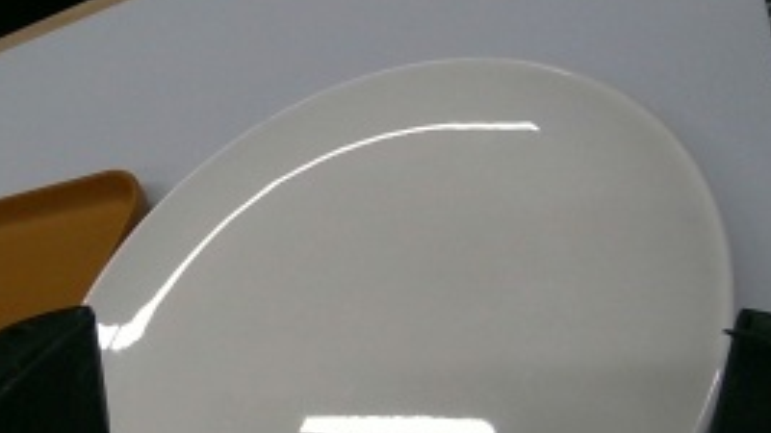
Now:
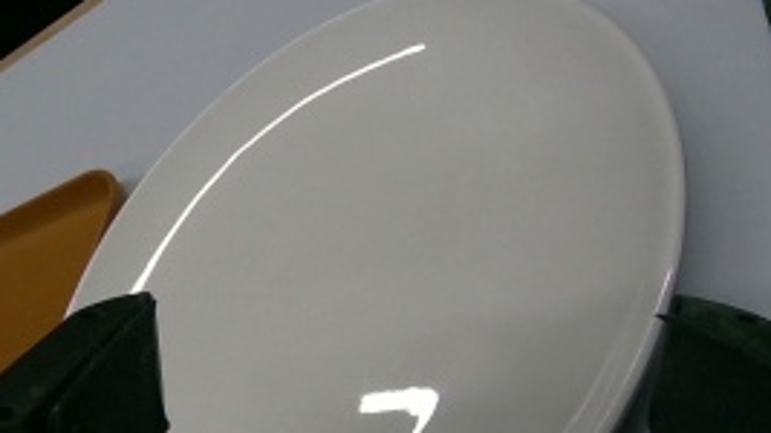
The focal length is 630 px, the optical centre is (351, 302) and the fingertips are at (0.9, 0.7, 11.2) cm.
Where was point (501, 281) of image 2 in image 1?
[535, 344]
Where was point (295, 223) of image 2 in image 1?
[326, 258]
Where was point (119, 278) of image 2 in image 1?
[137, 285]
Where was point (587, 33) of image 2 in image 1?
[639, 129]
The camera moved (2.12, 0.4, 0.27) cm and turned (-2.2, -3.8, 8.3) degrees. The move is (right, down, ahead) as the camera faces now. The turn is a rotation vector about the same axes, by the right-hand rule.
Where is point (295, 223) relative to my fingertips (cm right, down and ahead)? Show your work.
In image 1: (326, 258)
Lens distortion: small
With the camera's turn undone = (326, 258) rotated by (2.2, 3.8, -8.3) degrees = (360, 235)
Shift in x = 360 - 295 = 65 px
Pixels from centre = 360 - 351 = 9 px
Depth = (focal length * move right - pixels from centre * move ahead) / shift = (630 * 2.12 - 9 * 0.27) / 65 = (1335.6 - 2.43) / 65 = 1333.17 / 65 = 20.5 cm
Right of the camera = (x - centre x) * depth / focal length = (295 - 351) * 20.5 / 630 = -1.8 cm
Down from the camera = (y - centre y) * depth / focal length = (223 - 302) * 20.5 / 630 = -2.6 cm
Offset = (right, down, depth) - fingertips = (-1.8, -2.6, 20.5) - (0.9, 0.7, 11.2) = (-2.7, -3.3, 9.3) cm
Between the fingers? no
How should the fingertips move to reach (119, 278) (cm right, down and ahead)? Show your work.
In image 1: (137, 285)
Lens distortion: small
With the camera's turn undone = (137, 285) rotated by (2.2, 3.8, -8.3) degrees = (180, 289)
Shift in x = 180 - 119 = 61 px
Pixels from centre = 180 - 351 = -171 px
Depth = (focal length * move right - pixels from centre * move ahead) / shift = (630 * 2.12 - (-171) * 0.27) / 61 = (1335.6 - (-46.17)) / 61 = 1381.77 / 61 = 22.7 cm
Right of the camera = (x - centre x) * depth / focal length = (119 - 351) * 22.7 / 630 = -8.4 cm
Down from the camera = (y - centre y) * depth / focal length = (278 - 302) * 22.7 / 630 = -0.9 cm
Offset = (right, down, depth) - fingertips = (-8.4, -0.9, 22.7) - (0.9, 0.7, 11.2) = (-9.3, -1.6, 11.5) cm
Between the fingers? no
